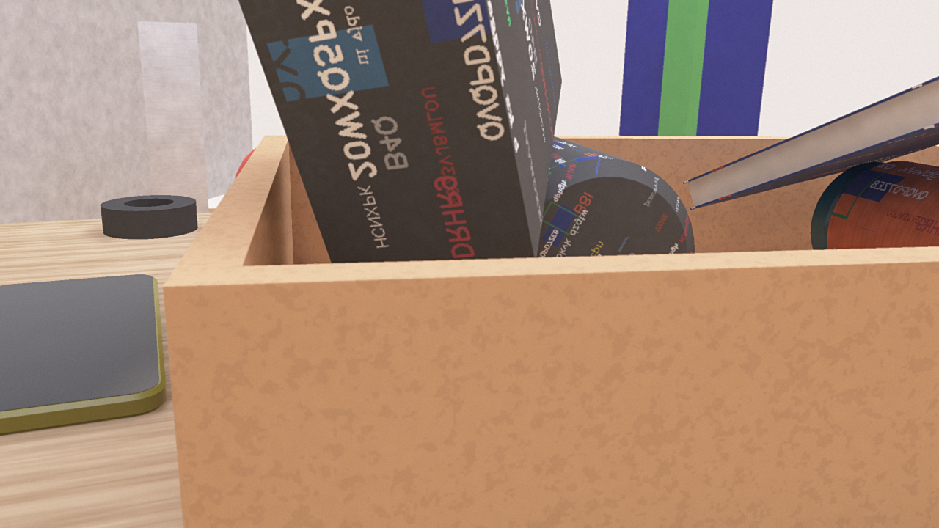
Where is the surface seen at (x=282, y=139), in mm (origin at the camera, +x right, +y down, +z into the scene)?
(-100, -67, 411)

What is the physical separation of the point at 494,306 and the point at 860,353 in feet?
0.297

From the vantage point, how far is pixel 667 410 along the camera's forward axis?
17.5 centimetres

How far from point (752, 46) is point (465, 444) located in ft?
11.182

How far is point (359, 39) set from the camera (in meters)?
0.203

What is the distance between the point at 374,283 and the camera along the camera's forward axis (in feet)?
0.507

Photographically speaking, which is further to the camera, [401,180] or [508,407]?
[401,180]

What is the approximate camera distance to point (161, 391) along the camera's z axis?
0.863 ft

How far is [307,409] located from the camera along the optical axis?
0.521ft

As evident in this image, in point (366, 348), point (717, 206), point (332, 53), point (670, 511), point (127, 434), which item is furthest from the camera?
point (717, 206)

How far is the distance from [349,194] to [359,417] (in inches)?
3.46

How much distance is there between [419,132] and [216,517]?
0.112 m

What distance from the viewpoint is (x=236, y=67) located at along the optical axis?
5.101 m

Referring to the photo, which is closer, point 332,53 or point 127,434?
point 332,53

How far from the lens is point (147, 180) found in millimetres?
4277

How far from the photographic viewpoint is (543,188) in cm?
26.6

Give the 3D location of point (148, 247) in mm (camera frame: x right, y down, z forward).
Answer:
(-202, -10, 483)

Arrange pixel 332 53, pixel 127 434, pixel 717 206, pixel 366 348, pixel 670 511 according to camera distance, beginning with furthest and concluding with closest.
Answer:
pixel 717 206
pixel 127 434
pixel 332 53
pixel 670 511
pixel 366 348

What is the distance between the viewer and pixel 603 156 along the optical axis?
29.3 centimetres

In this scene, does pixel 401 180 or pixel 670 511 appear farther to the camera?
pixel 401 180

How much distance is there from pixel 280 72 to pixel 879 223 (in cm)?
28.3

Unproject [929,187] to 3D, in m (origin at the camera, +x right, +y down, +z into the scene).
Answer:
(0.205, -0.034, 0.342)

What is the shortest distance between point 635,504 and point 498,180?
95 mm
